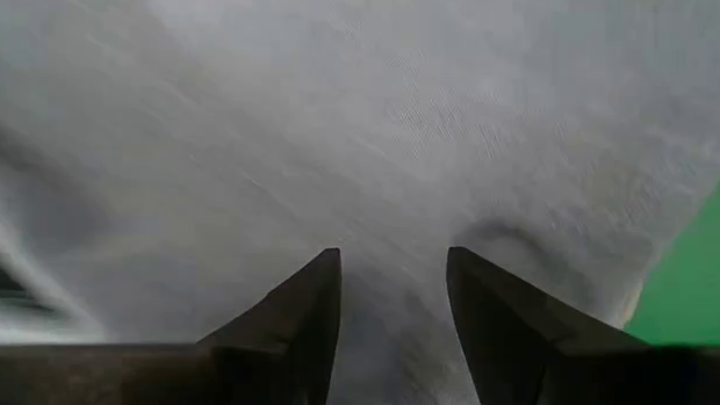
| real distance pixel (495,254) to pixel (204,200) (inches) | 5 |
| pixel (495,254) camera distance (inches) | 6 |
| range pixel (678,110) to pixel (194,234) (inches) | 8 |
